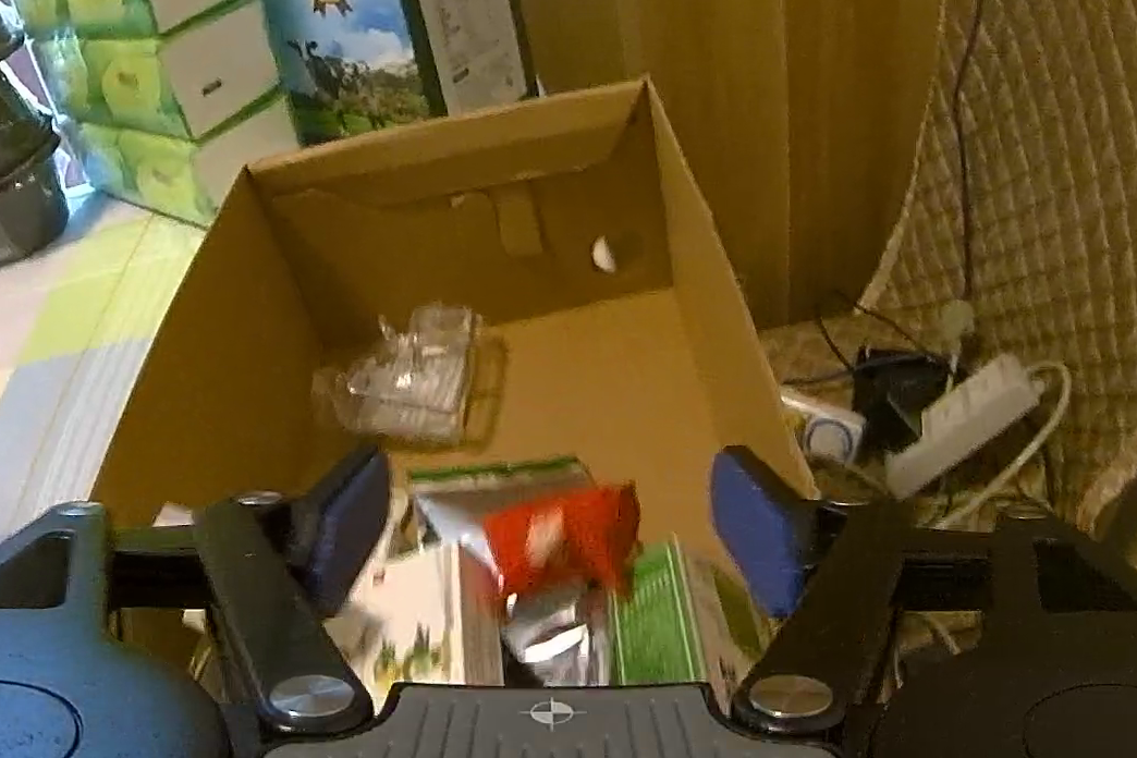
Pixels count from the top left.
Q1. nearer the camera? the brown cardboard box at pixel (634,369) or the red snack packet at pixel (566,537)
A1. Of the brown cardboard box at pixel (634,369) and the red snack packet at pixel (566,537), the one in front from the camera's view is the red snack packet.

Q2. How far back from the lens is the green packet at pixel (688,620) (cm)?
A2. The depth of the green packet at pixel (688,620) is 23.4 centimetres.

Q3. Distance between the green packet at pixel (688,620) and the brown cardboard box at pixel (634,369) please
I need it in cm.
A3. Measured point to point, the green packet at pixel (688,620) and the brown cardboard box at pixel (634,369) are 19.2 centimetres apart.

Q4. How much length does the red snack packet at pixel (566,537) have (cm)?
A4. Based on the photo, the length of the red snack packet at pixel (566,537) is estimated at 4.9 centimetres.

